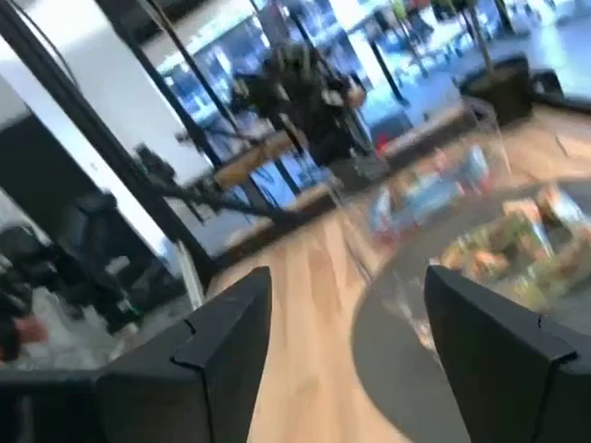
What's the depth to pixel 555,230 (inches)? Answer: 16.0 inches
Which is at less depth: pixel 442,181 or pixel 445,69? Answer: pixel 442,181
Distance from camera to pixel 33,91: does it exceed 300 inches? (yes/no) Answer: no
